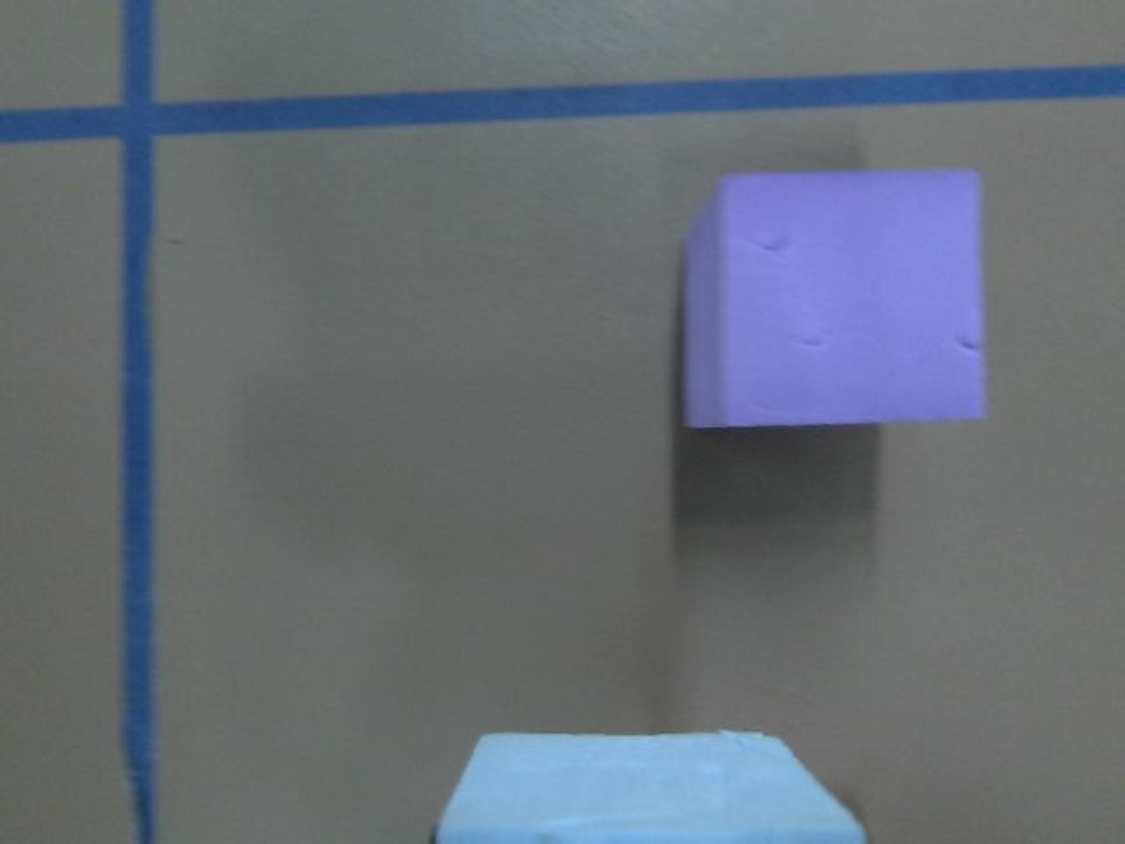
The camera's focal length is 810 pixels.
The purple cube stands 0.062 meters high.
